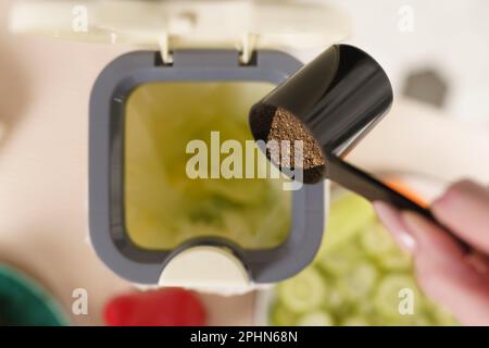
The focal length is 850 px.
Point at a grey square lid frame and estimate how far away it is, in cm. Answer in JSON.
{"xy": [113, 166], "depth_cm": 59.1}
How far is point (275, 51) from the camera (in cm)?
58.1
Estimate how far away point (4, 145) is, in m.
0.654
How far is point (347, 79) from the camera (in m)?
0.534
